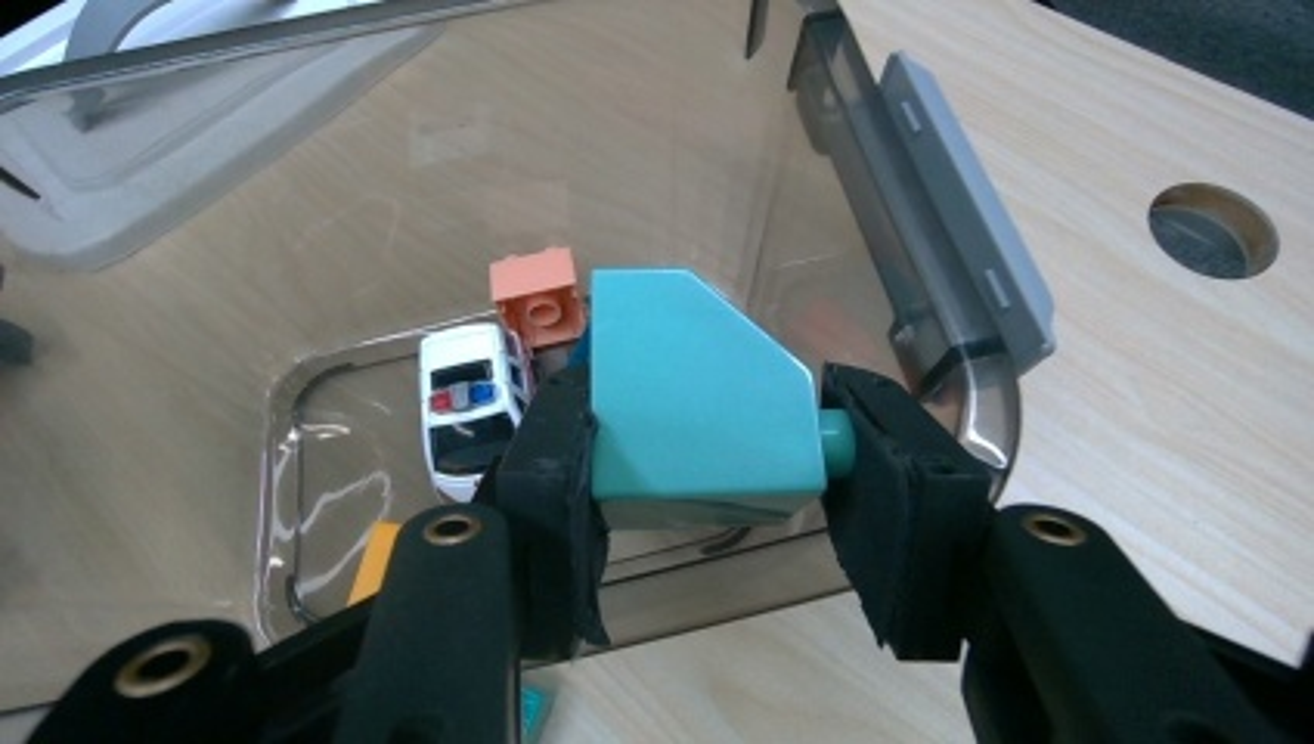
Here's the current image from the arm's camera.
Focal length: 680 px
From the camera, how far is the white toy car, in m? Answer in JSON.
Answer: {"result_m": 0.224}
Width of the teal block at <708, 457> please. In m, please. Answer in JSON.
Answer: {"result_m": 0.028}
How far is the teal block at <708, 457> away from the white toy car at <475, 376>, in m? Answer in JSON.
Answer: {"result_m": 0.155}
